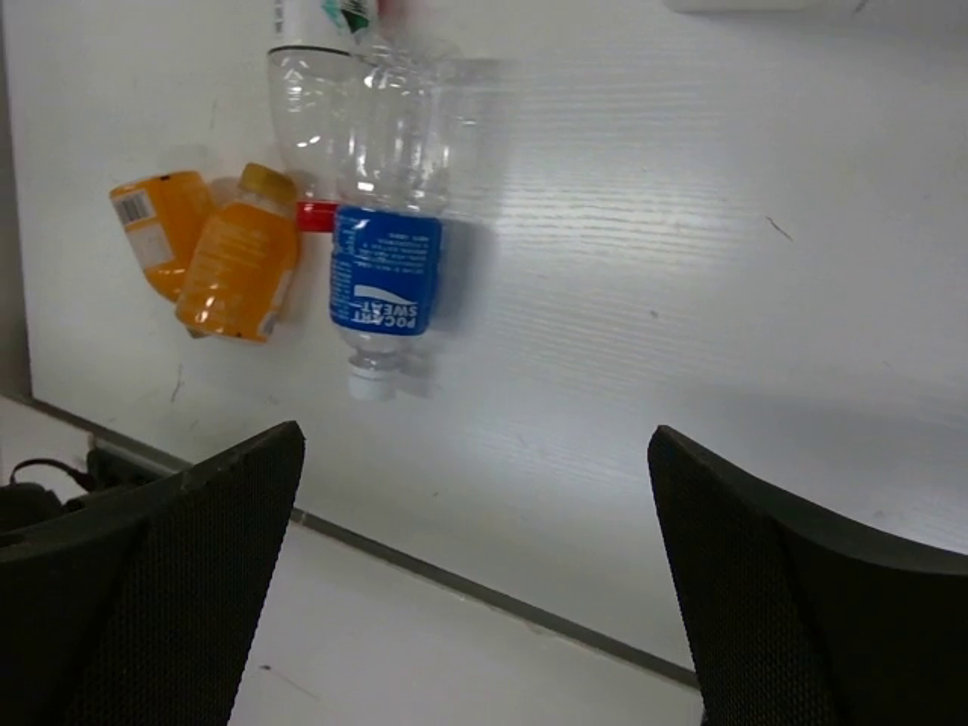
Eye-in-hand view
the blue label seen at (x=384, y=256) offset left or right of the fingertips	Left 5.7 centimetres.
the blue label seen at (x=384, y=256) approach depth from fingertips	17.0 centimetres.
